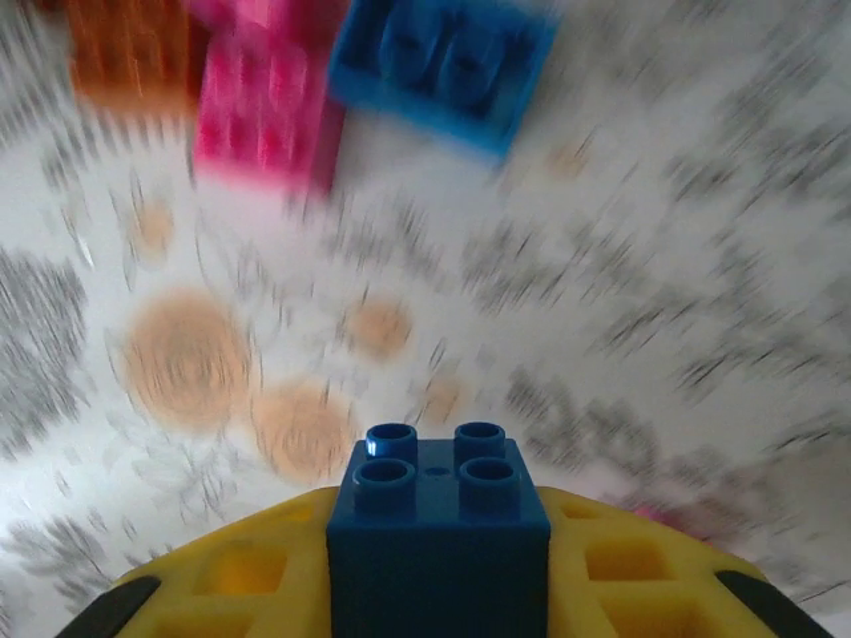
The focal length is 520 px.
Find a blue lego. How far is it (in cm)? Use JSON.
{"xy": [454, 65], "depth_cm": 12.3}
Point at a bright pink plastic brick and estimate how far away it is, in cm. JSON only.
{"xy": [270, 125], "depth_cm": 12.8}
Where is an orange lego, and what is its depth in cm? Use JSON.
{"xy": [140, 49], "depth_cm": 13.0}
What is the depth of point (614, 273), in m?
0.14
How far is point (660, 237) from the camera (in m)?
0.14
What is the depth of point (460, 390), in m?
0.15
